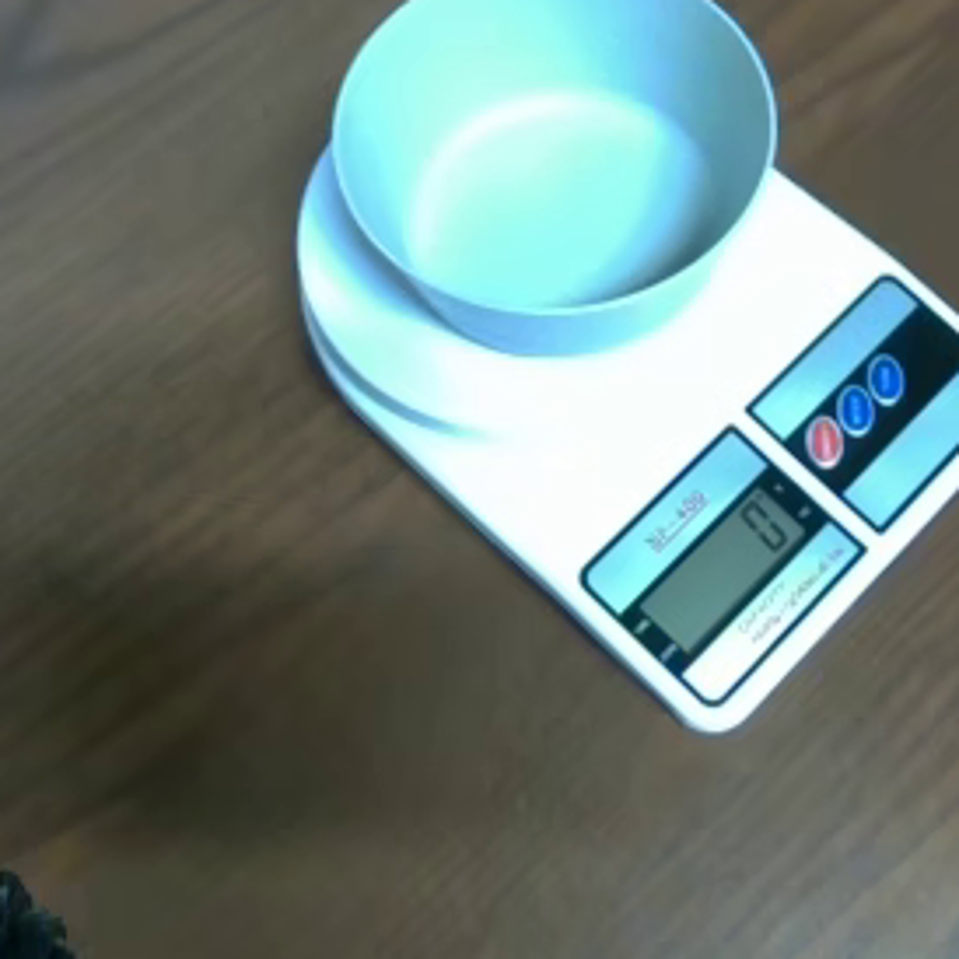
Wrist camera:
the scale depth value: 0.339 m
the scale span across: 0.135 m
